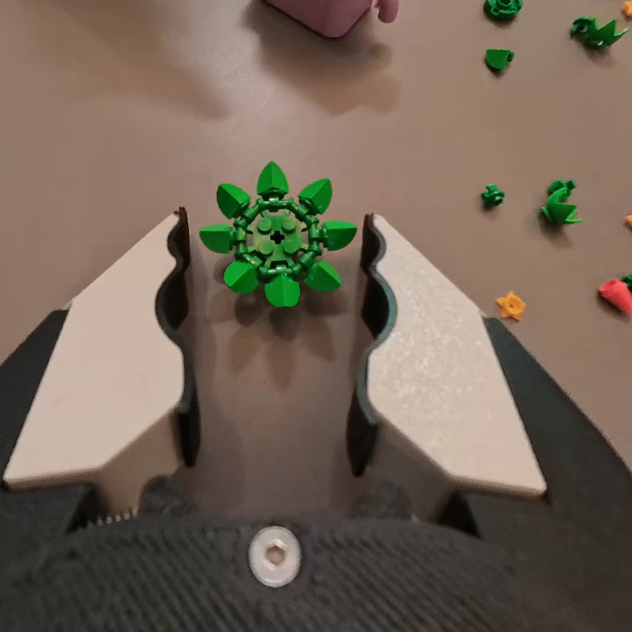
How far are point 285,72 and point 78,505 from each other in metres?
0.17

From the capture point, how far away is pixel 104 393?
7.3cm

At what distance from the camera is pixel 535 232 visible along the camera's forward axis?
0.569ft

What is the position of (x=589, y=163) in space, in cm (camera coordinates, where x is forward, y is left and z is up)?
(18.2, -11.0, 6.4)

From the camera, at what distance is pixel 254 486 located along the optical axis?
0.14 m

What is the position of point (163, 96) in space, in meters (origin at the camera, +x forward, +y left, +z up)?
(0.164, 0.064, 0.091)

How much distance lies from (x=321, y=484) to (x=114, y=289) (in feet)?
0.30

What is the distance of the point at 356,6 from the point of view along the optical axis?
0.550ft

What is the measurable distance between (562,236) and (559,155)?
0.04 metres

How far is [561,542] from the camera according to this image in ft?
0.21

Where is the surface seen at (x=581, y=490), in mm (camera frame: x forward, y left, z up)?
(68, -36, -23)

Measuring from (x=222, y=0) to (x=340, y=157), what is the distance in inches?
3.71

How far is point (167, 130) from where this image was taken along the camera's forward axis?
0.16 metres

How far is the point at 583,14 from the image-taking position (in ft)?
0.65

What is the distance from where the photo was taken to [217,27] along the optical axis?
0.17 meters

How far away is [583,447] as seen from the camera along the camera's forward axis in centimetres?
7.4

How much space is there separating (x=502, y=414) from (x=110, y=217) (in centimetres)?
14.1
